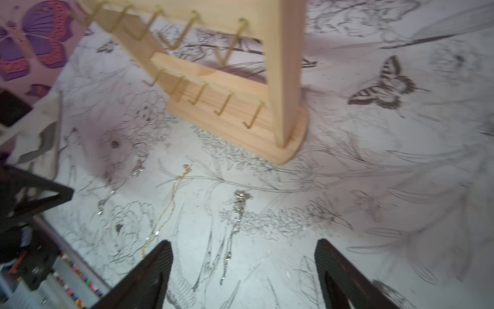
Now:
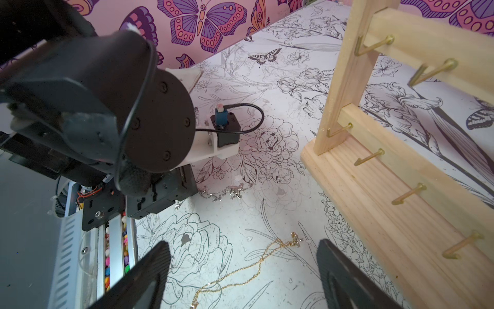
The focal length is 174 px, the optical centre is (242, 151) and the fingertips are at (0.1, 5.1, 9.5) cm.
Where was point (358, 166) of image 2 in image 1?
[203, 91]
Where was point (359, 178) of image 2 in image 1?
[206, 99]
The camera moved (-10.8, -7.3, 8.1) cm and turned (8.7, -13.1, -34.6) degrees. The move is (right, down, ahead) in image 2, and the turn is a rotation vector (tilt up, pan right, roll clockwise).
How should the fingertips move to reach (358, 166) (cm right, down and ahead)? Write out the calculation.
Same point in image 1: (203, 91)
Lens distortion: small
Without the rotation = (203, 91) rotated by (-8.7, 13.1, 34.6) degrees = (273, 119)
Parallax in x = 273 - 358 = -85 px
Pixels from centre = 273 - 242 = 31 px
Depth = (focal length * move right - pixels from centre * move ahead) / parallax = (174 * (-10.8) - 31 * 8.1) / (-85) = (-1879.2 - 251.1) / (-85) = -2130.3 / (-85) = 25.1 cm
Right of the camera ~ 16.8 cm
Down from the camera ~ 2.0 cm
Offset = (right, down, depth) - fingertips = (16.8, 2.0, 25.1) - (0.1, 5.1, 9.5) = (16.7, -3.1, 15.6) cm
Between the fingers? no
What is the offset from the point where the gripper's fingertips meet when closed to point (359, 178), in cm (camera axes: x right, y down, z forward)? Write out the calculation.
Same point in image 1: (206, 99)
Lens distortion: small
Without the rotation = (206, 99) rotated by (-8.7, 13.1, 34.6) degrees = (271, 126)
Parallax in x = 271 - 359 = -88 px
Pixels from centre = 271 - 242 = 29 px
Depth = (focal length * move right - pixels from centre * move ahead) / parallax = (174 * (-10.8) - 29 * 8.1) / (-88) = (-1879.2 - 234.9) / (-88) = -2114.1 / (-88) = 24.0 cm
Right of the camera ~ 16.2 cm
Down from the camera ~ 3.5 cm
Offset = (right, down, depth) - fingertips = (16.2, 3.5, 24.0) - (0.1, 5.1, 9.5) = (16.1, -1.6, 14.5) cm
Between the fingers? no
